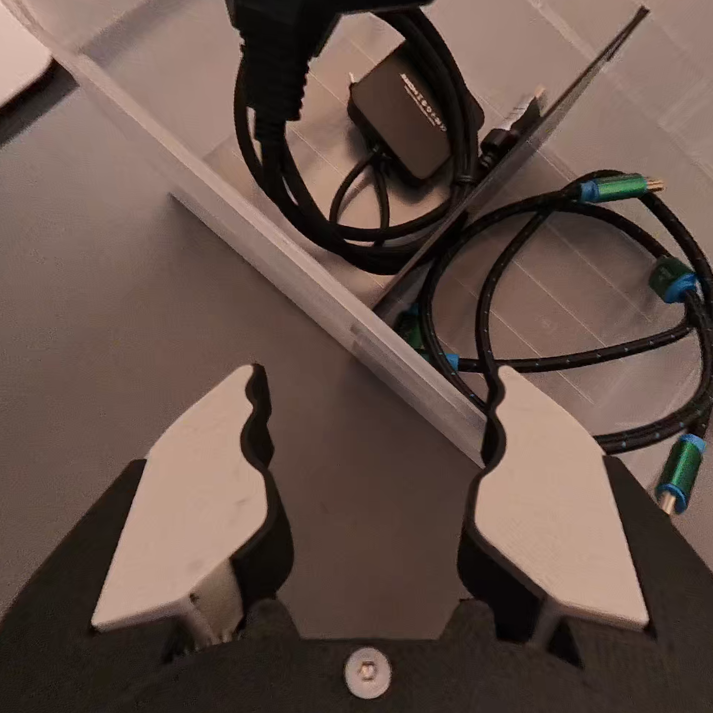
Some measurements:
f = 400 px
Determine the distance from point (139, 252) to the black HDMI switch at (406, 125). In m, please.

0.160 m.

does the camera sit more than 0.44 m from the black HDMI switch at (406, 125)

No.

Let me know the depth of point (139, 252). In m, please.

0.224 m.

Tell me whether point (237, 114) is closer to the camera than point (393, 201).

Yes.

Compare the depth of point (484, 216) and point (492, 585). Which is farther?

Point (484, 216).

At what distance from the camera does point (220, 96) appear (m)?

0.247 m.

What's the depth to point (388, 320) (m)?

0.223 m.

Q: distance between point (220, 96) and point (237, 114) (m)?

0.061 m.

